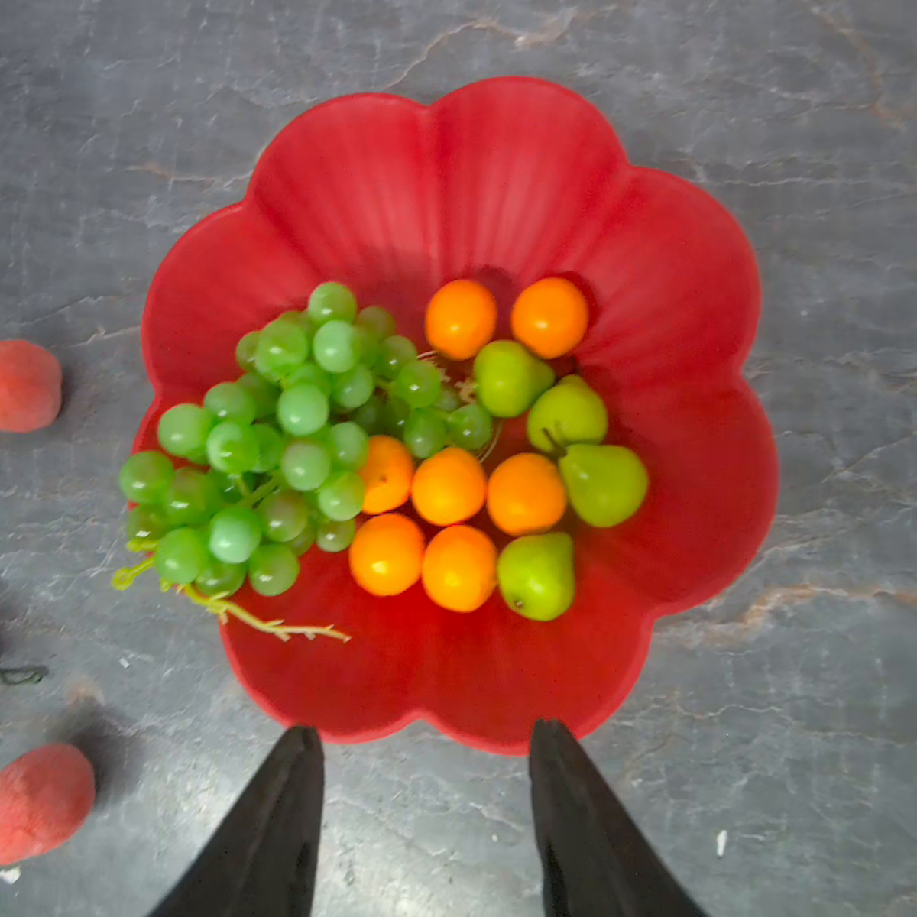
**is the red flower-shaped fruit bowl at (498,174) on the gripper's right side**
Yes

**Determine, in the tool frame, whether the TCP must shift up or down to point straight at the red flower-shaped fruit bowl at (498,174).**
Up

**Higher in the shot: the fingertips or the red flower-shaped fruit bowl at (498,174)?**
The red flower-shaped fruit bowl at (498,174)

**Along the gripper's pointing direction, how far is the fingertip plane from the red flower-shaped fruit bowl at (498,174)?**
19.5 cm

